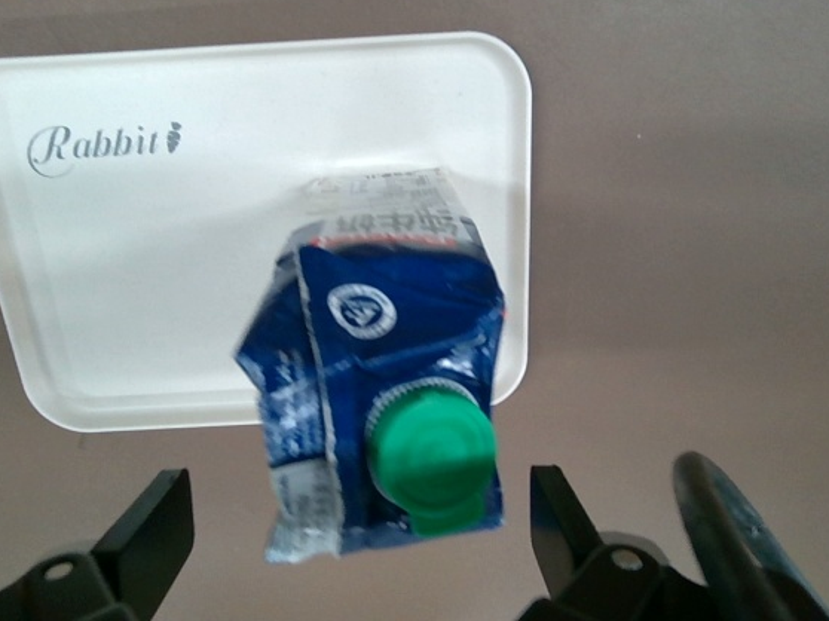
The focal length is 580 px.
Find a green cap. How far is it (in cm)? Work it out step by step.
Location: (433, 449)
Endpoints: (389, 499), (487, 417)
Size in the image = sqrt((487 - 389)^2 + (499 - 417)^2) = 128 px
Real size ≈ 3.0 cm
Depth = focal length * real size / size in the image = 580 * 3.0 / 128 = 13.6 cm
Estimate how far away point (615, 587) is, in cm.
9.6
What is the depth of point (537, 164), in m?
0.325
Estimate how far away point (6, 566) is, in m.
0.398
